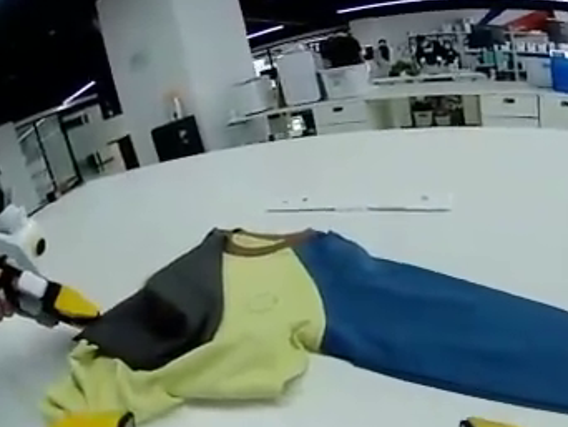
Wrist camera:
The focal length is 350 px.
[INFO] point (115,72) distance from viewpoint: 294.3 centimetres.
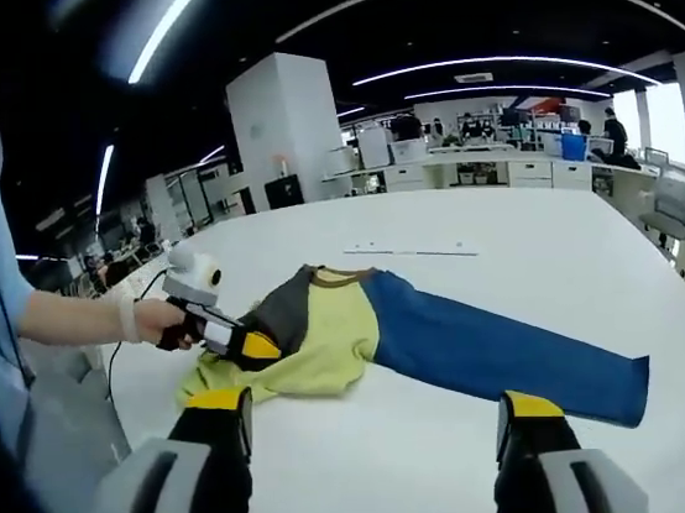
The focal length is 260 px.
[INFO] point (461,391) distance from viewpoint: 20.1 centimetres.
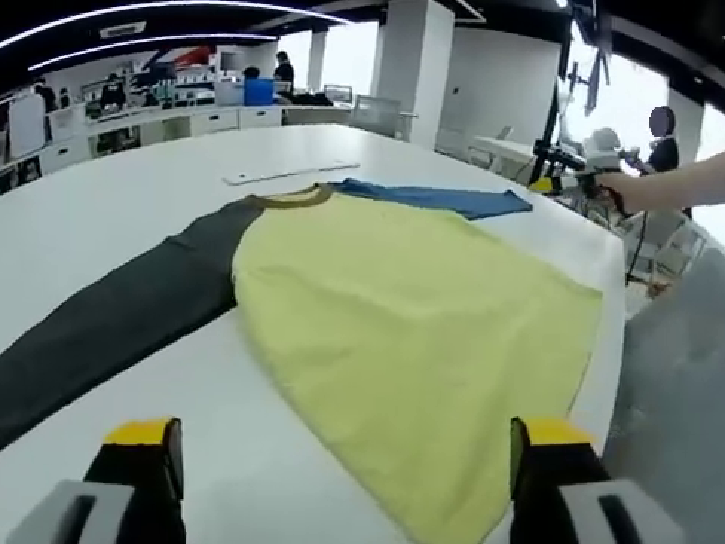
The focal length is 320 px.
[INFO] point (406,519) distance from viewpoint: 11.5 centimetres.
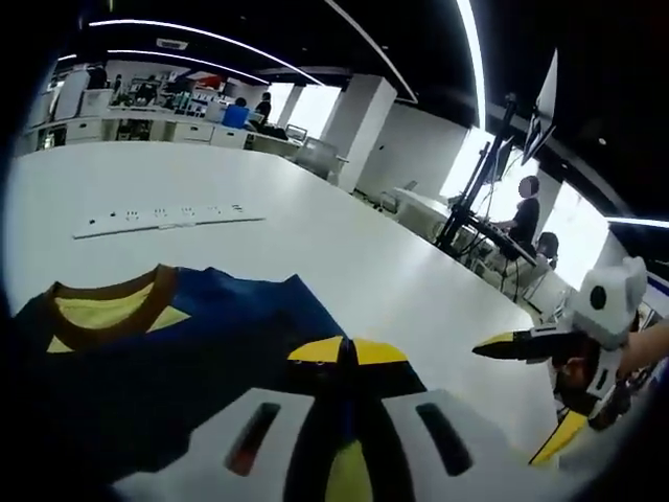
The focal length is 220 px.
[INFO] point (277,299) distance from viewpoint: 18.1 centimetres.
